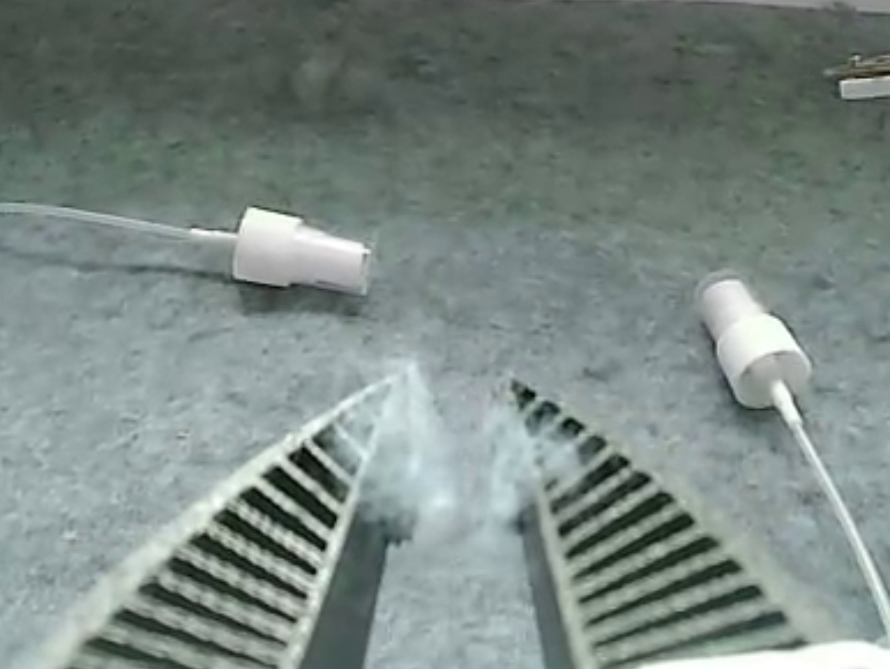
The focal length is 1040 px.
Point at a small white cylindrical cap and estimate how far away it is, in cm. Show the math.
Pixel: (280, 252)
Opposite edges: (237, 242), (367, 265)
Apparent span = sqrt((367 - 237)^2 + (265 - 242)^2) = 132 px
Real span ≈ 4.0 cm
Distance = focal length * real span / apparent span = 1040 * 4.0 / 132 = 31.5 cm
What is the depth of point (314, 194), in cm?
36.7
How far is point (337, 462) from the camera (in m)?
0.116
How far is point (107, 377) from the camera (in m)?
0.299
